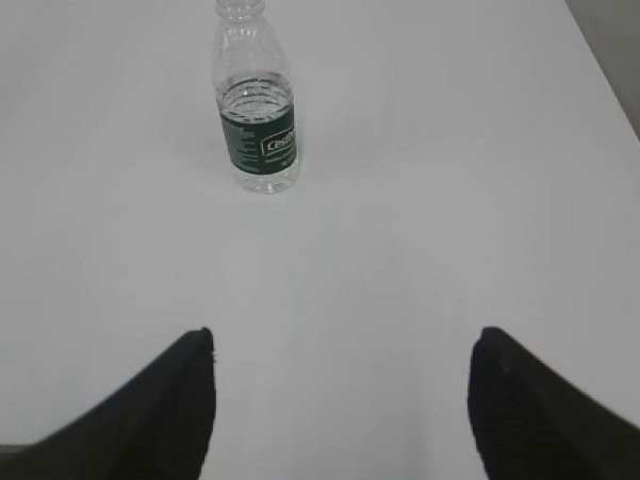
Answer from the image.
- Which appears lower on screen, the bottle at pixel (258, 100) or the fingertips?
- The fingertips are lower in the image.
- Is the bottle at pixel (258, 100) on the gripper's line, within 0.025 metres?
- Nope.
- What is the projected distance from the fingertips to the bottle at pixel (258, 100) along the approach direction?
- Close to 29.5 centimetres.
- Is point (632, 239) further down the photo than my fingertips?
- Nope.
